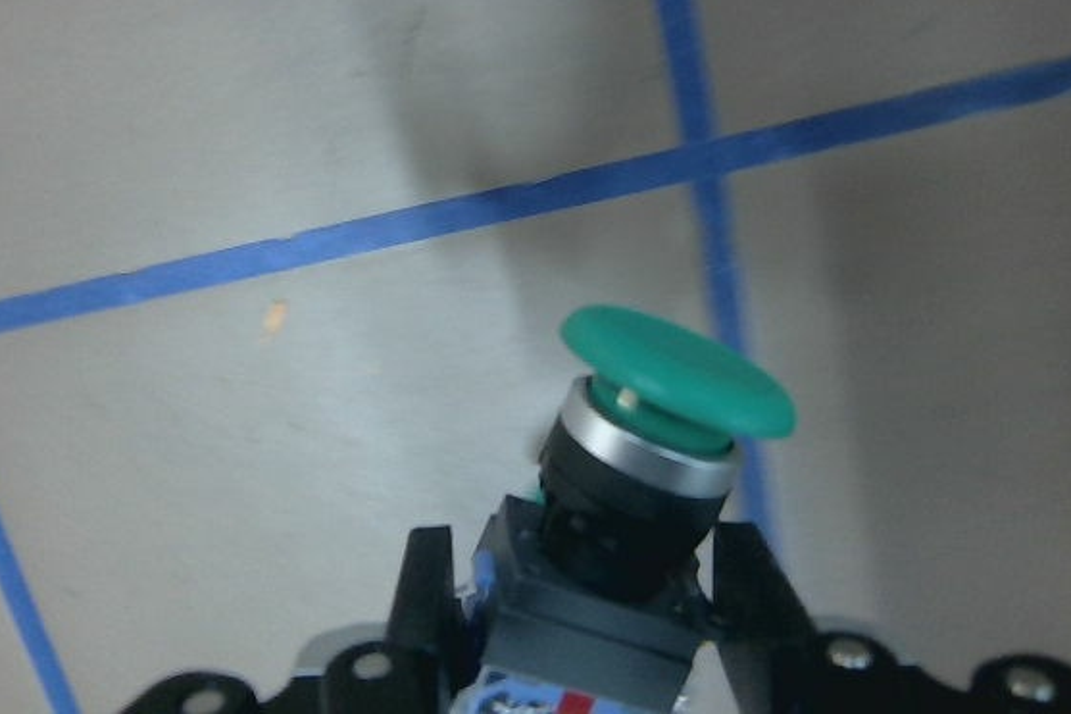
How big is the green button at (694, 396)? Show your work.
True size ≈ 3.7 cm
Endpoints: (566, 341), (785, 435)
Size in pixels = √((785 - 566)² + (435 - 341)²) = 238 px
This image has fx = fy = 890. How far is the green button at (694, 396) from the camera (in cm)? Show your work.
Depth = focal length × true size / size in pixels = 890 × 3.7 / 238 = 13.8 cm
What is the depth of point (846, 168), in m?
0.243
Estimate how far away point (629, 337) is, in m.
0.143
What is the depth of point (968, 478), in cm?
26.6
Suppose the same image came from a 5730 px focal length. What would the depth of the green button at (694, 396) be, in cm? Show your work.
Depth = focal length × true size / size in pixels = 5730 × 3.7 / 238 = 89.1 cm
